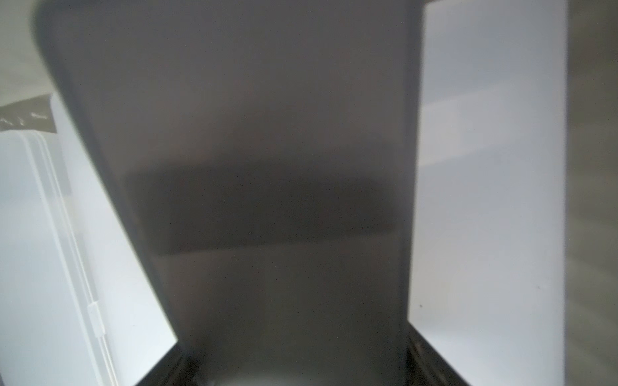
At what distance from the camera does the spot at pixel column 513, row 96 appear (centimetres)? Just the number.
Answer: 9.3
Calculate the distance from the spot at pixel column 476, row 276 to the spot at pixel column 433, row 178. [centimetres] Just the number.
Answer: 4.8
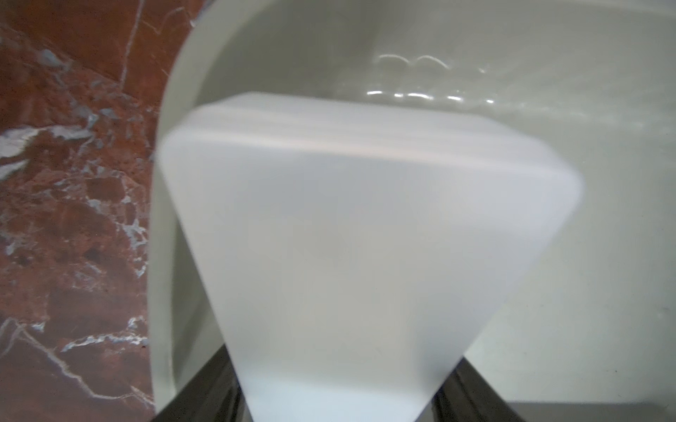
At what distance from the camera does the spot at pixel column 163, row 63 appear (centimetres)? Just the number.
Answer: 12.0
Calculate the distance from the spot at pixel column 617, row 282 to the spot at pixel column 163, row 63. [centimetres] Just the number.
Answer: 29.5
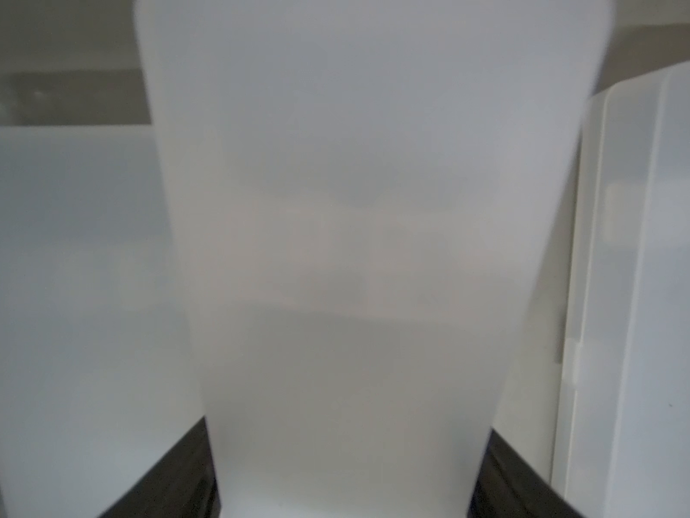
At what distance from the camera does the spot at pixel column 580, row 235 appear (centimetres)? Just the number.
Answer: 11.1
Calculate the distance from the spot at pixel column 580, row 235 to the spot at pixel column 630, row 375. [centimetres] Just the number.
Answer: 5.2
